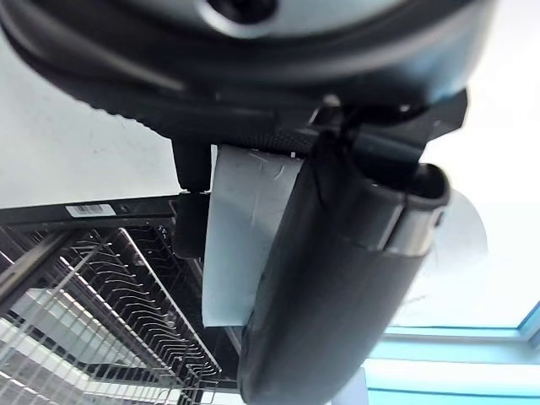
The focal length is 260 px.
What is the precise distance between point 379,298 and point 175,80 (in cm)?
6.3

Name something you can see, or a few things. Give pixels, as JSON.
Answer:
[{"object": "cup", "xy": [245, 235]}]

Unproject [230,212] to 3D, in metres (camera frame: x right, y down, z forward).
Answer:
(-0.018, 0.000, 0.093)

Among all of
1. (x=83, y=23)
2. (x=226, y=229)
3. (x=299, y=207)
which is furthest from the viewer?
(x=226, y=229)

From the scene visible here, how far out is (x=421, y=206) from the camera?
0.051 meters

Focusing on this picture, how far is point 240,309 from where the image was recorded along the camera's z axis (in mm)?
97

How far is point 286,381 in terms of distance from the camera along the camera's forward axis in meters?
0.079

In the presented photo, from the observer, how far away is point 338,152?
2.16 inches

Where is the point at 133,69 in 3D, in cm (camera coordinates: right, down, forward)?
(-2.6, -2.5, 4.5)

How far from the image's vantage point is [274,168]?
0.098 meters

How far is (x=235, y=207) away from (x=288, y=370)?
0.179ft

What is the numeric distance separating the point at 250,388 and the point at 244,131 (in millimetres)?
83

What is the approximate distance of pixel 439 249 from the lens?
105 mm

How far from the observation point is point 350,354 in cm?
7.1

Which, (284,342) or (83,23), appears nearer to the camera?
(83,23)

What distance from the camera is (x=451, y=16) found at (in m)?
0.041

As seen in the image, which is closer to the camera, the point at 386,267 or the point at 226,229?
the point at 386,267

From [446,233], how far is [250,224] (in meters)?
0.080
